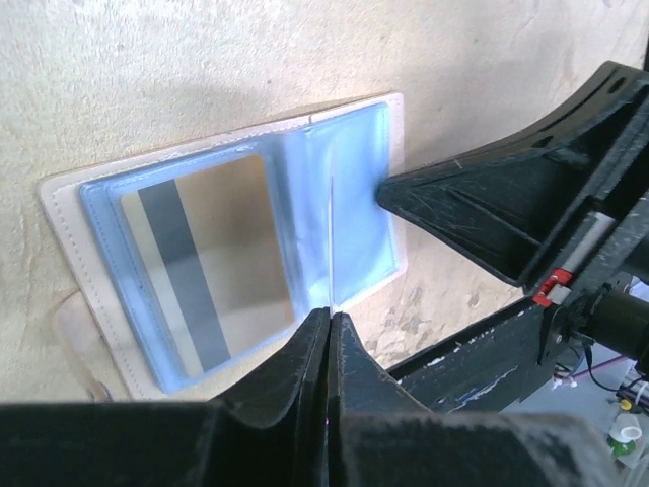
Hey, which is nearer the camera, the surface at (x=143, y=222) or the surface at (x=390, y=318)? Should be the surface at (x=143, y=222).
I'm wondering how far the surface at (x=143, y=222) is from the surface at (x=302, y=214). roughly 2.8 inches
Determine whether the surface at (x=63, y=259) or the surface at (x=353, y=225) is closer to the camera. The surface at (x=63, y=259) is in front.
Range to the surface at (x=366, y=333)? Approximately 10.6 inches.
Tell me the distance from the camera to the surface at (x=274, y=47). Maybe 6.8 inches.
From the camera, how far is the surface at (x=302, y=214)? It's roughly 8.2 inches from the lens.
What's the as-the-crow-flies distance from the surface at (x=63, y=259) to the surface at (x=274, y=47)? Best guess: 4.3 inches.
